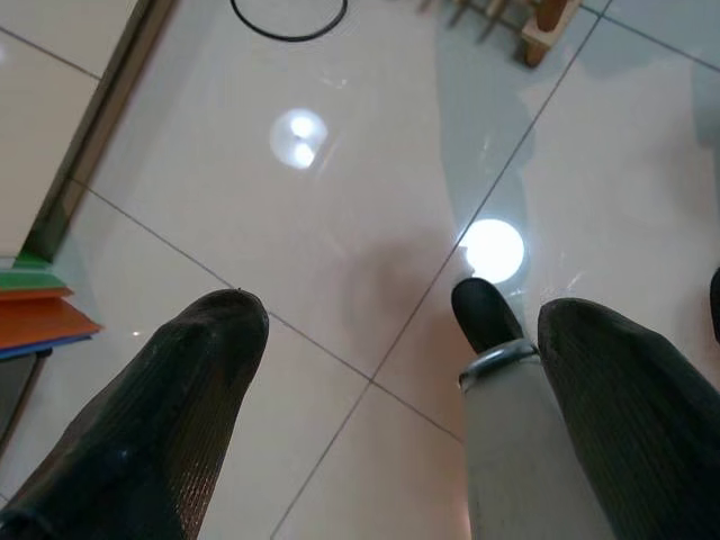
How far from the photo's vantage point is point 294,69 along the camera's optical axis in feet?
2.21

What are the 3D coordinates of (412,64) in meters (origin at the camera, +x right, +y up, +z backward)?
(0.069, 0.295, -0.636)

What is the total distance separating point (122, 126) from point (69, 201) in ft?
0.52

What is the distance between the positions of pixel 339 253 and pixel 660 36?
19.99 inches

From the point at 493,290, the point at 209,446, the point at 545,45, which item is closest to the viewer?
the point at 209,446

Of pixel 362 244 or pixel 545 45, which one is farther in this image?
pixel 362 244

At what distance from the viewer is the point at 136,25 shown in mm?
666

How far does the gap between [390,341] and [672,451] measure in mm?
618

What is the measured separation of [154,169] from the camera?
2.428ft

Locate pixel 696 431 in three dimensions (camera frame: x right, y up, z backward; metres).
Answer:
(0.043, -0.020, -0.059)

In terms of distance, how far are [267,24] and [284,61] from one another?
6.3cm

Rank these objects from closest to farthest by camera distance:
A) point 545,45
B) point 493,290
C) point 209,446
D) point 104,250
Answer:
1. point 209,446
2. point 545,45
3. point 493,290
4. point 104,250

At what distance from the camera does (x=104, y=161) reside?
75.4 centimetres

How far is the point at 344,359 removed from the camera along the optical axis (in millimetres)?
682

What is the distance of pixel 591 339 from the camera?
3.21 inches

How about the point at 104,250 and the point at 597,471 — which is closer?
the point at 597,471

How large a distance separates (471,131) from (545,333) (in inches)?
22.83

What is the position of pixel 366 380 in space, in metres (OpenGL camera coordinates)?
(0.005, -0.159, -0.684)

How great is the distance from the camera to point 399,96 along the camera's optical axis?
0.64 meters

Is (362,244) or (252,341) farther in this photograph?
(362,244)

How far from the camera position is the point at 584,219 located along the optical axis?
1.994 feet

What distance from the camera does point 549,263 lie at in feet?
2.04

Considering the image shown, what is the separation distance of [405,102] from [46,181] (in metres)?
0.53
